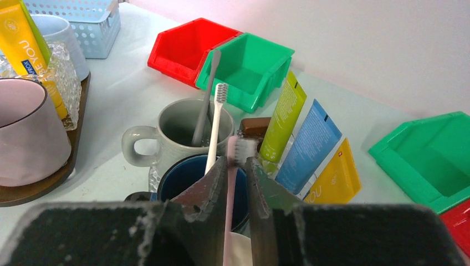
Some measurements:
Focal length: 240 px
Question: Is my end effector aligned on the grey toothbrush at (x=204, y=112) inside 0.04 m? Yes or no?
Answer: No.

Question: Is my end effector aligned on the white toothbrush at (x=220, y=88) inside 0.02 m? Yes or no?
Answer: No.

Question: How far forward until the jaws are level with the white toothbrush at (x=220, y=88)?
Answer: 10.3 cm.

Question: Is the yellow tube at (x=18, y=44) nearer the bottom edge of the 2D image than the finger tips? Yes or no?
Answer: No.

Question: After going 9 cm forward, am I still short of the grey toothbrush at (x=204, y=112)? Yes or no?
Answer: Yes.

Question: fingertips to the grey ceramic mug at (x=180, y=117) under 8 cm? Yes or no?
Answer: No.

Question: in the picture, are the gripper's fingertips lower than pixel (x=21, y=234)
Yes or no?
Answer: No.

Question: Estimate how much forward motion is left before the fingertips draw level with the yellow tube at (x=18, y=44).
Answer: 15.9 cm.

